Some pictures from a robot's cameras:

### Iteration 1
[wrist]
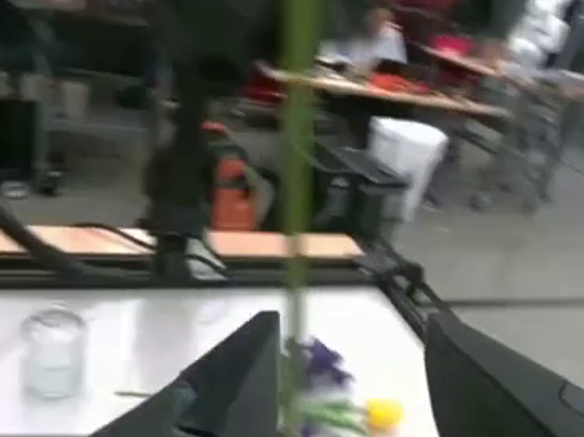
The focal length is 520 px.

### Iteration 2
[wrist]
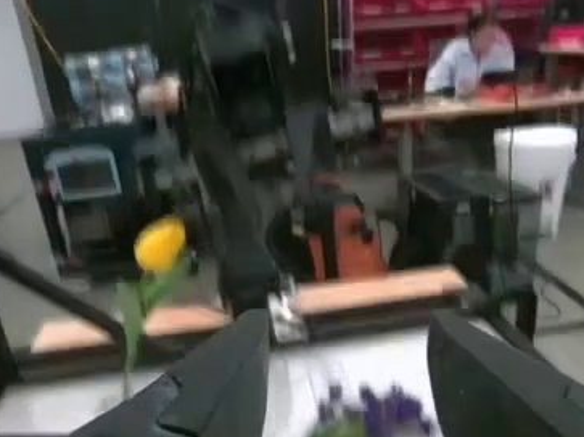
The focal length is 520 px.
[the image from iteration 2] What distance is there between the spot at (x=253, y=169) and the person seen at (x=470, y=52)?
The spot at (x=253, y=169) and the person seen at (x=470, y=52) sit about 352 cm from each other.
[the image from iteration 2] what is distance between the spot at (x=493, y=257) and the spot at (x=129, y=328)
The estimated distance from the spot at (x=129, y=328) to the spot at (x=493, y=257) is 222 cm.
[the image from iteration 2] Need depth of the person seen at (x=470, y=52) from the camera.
The camera sees the person seen at (x=470, y=52) at a depth of 350 cm.
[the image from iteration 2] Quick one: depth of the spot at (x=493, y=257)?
The camera sees the spot at (x=493, y=257) at a depth of 240 cm.
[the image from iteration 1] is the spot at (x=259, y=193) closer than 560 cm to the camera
yes
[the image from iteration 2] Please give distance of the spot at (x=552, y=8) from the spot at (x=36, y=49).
The distance from the spot at (x=552, y=8) to the spot at (x=36, y=49) is 450 cm.
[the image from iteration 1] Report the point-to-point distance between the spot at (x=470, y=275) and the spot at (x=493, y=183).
Measured point to point, the spot at (x=470, y=275) and the spot at (x=493, y=183) are 136 cm apart.
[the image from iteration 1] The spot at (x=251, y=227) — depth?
The camera is separated from the spot at (x=251, y=227) by 250 cm.
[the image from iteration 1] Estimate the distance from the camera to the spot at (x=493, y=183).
In camera coordinates, the spot at (x=493, y=183) has a depth of 405 cm.
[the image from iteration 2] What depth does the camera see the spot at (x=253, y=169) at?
The estimated depth of the spot at (x=253, y=169) from the camera is 39 cm.
